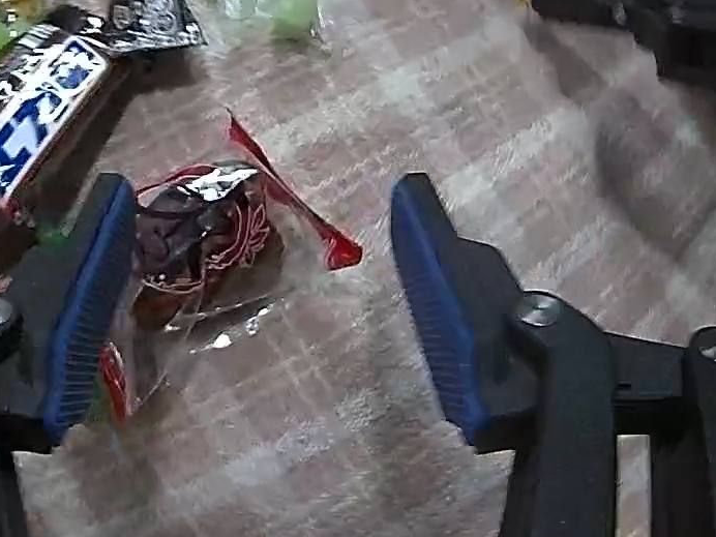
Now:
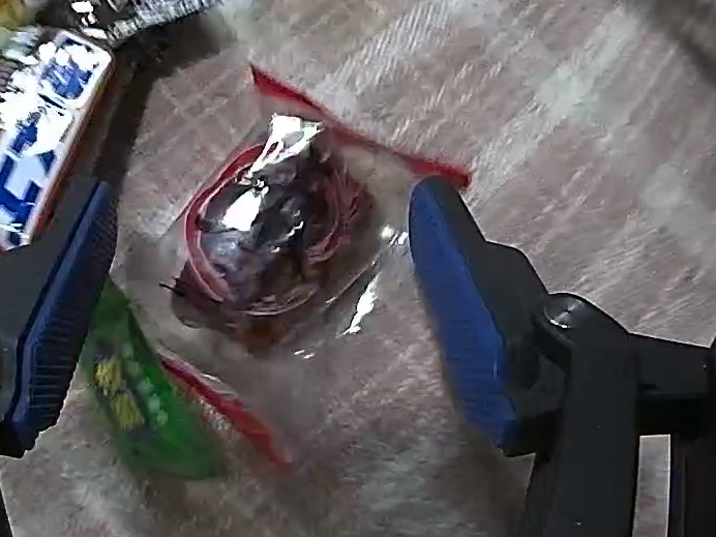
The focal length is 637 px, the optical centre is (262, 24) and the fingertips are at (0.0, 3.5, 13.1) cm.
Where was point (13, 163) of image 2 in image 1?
[12, 130]
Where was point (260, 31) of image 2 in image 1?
[230, 77]
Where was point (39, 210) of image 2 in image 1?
[26, 171]
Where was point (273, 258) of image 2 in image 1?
[180, 253]
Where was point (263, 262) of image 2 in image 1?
[169, 251]
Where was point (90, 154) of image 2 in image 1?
[73, 137]
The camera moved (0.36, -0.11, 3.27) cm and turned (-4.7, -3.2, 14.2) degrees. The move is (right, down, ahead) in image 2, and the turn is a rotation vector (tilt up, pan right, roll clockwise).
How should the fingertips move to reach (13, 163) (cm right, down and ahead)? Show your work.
Same point in image 1: (12, 130)
Lens distortion: large, but it has little effect on this depth
Without the rotation = (12, 130) rotated by (4.7, 3.2, -14.2) degrees = (81, 128)
Shift in x = 81 - 13 = 68 px
Pixels from centre = 81 - 262 = -181 px
Depth = (focal length · move right - pixels from centre · move ahead) / shift = (637 · 0.36 - (-181) · 3.27) / 68 = (229.32 - (-591.87)) / 68 = 821.19 / 68 = 12.1 cm
Right of the camera ≈ -5.1 cm
Down from the camera ≈ 2.9 cm
Offset = (right, down, depth) - fingertips = (-5.1, 2.9, 12.1) - (0.0, 3.5, 13.1) = (-5.1, -0.6, -1.0) cm
Between the fingers? no
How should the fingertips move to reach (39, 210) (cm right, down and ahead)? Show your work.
Same point in image 1: (26, 171)
Lens distortion: large, but it has little effect on this depth
Without the rotation = (26, 171) rotated by (4.7, 3.2, -14.2) degrees = (104, 162)
Shift in x = 104 - 39 = 65 px
Pixels from centre = 104 - 262 = -158 px
Depth = (focal length · move right - pixels from centre · move ahead) / shift = (637 · 0.36 - (-158) · 3.27) / 65 = (229.32 - (-516.66)) / 65 = 745.98 / 65 = 11.5 cm
Right of the camera ≈ -4.3 cm
Down from the camera ≈ 3.6 cm
Offset = (right, down, depth) - fingertips = (-4.3, 3.6, 11.5) - (0.0, 3.5, 13.1) = (-4.3, 0.1, -1.6) cm
Between the fingers? maybe
